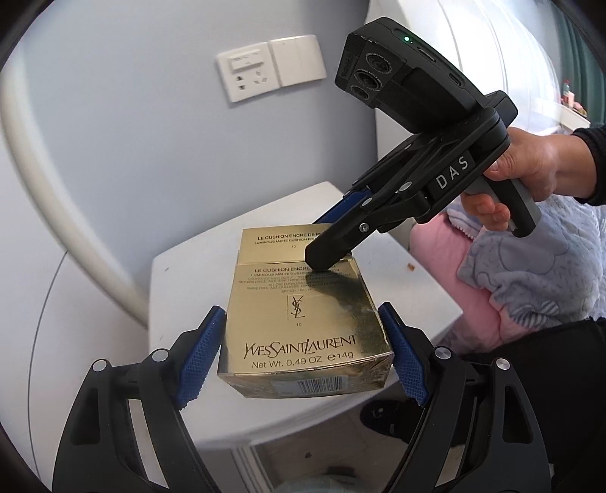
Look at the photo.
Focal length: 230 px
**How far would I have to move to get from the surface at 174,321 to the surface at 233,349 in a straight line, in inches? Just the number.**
10.0

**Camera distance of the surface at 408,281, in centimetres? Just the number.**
26.1

